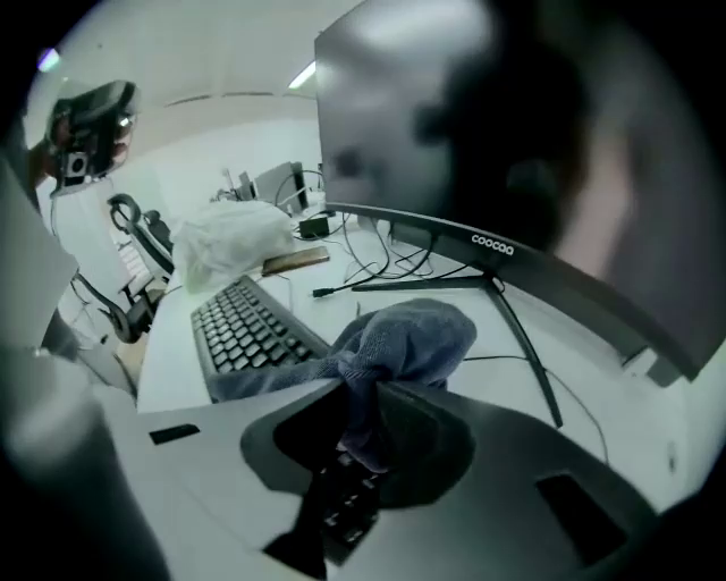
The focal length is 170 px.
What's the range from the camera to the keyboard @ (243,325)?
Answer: 0.204 m
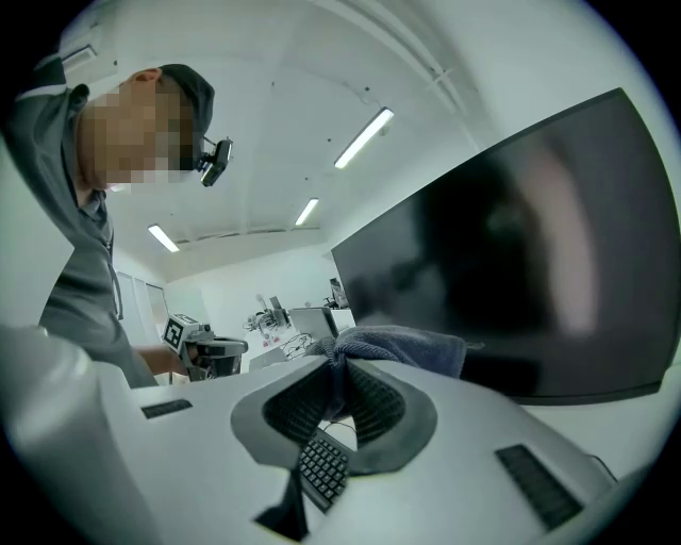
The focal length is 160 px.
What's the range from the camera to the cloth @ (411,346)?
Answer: 0.104 m
